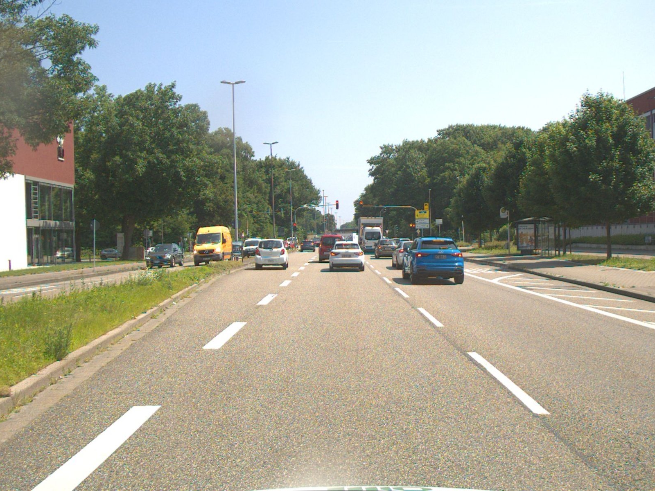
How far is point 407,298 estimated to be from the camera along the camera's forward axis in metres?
16.8

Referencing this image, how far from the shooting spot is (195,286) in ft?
67.6

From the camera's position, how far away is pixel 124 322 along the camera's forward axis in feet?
36.9

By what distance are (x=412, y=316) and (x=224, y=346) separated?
4.76 metres

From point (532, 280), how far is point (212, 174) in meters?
43.4

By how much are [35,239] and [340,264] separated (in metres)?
35.5

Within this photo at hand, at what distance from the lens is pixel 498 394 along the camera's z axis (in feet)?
21.4

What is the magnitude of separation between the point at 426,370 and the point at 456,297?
9.68 meters

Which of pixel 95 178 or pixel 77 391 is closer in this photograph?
pixel 77 391

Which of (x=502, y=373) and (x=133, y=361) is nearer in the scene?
(x=502, y=373)

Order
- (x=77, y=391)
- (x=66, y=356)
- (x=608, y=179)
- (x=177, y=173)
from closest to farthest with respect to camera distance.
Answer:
(x=77, y=391) → (x=66, y=356) → (x=608, y=179) → (x=177, y=173)

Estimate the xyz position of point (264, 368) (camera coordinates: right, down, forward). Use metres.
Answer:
(-0.74, 1.39, 7.84)

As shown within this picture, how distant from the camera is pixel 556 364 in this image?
7.97 m

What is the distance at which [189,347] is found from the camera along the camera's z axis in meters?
9.35

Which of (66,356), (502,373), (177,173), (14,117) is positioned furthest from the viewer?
(177,173)

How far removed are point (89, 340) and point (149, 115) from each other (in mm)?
56890

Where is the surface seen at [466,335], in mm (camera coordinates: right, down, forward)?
(2219, 1369, 10483)

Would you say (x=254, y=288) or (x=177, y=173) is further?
(x=177, y=173)

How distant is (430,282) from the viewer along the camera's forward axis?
22.9 meters

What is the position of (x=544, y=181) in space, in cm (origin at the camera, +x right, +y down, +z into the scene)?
(1315, -369, 3976)

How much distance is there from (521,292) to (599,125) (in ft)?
56.4

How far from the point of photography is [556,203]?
40.0 m

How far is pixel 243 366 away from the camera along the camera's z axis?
7.98 m
